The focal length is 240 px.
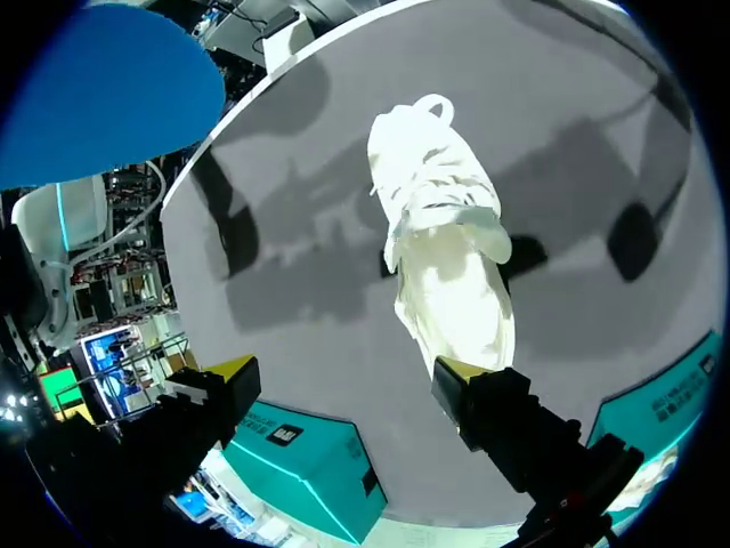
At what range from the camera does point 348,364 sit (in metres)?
0.332

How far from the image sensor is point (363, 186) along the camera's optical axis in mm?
276

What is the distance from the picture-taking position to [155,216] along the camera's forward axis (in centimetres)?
186.3

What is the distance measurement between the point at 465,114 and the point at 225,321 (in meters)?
0.571

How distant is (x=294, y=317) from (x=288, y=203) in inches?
6.85

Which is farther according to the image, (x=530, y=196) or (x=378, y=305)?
(x=378, y=305)

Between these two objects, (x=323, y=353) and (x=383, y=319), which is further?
(x=323, y=353)

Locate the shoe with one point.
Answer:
(445, 250)

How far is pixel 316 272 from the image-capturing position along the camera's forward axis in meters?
0.329

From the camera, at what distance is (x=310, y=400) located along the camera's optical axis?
0.388 m

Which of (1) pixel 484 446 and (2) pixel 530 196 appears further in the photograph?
(2) pixel 530 196

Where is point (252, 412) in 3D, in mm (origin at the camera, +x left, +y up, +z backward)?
(231, -307, -433)

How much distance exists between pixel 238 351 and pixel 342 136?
1.537ft

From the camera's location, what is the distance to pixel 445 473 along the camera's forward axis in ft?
0.932

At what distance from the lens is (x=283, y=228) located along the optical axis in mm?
345

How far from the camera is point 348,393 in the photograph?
0.343 meters

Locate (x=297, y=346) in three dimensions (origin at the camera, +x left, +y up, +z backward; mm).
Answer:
(99, -119, -375)

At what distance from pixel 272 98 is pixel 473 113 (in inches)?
12.93
